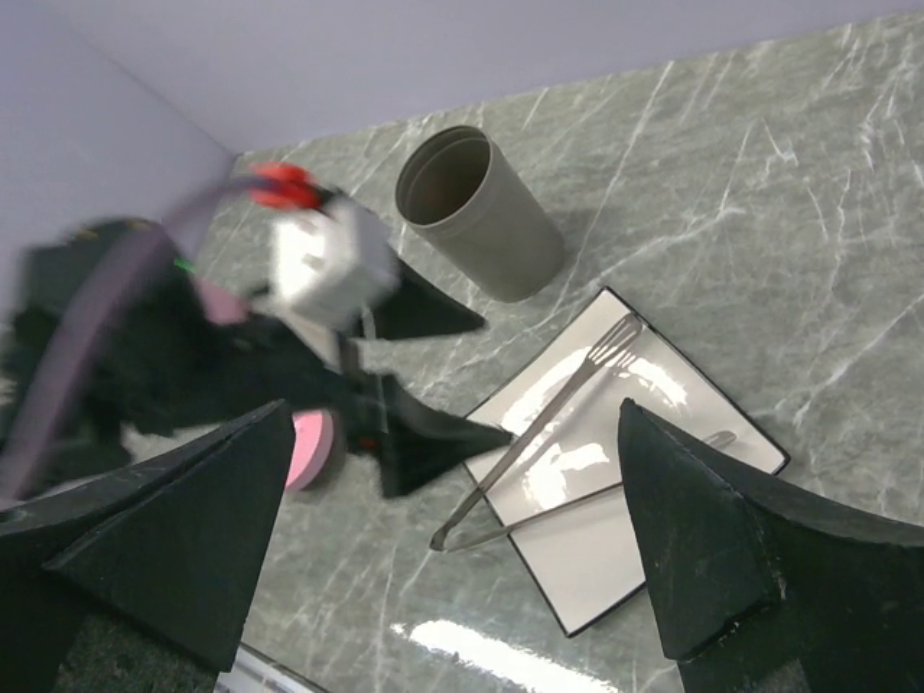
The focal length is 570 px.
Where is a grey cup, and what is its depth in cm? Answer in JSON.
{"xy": [498, 231], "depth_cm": 50.5}
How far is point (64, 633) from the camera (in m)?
0.07
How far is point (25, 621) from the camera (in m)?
0.06
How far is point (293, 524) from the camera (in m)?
0.65
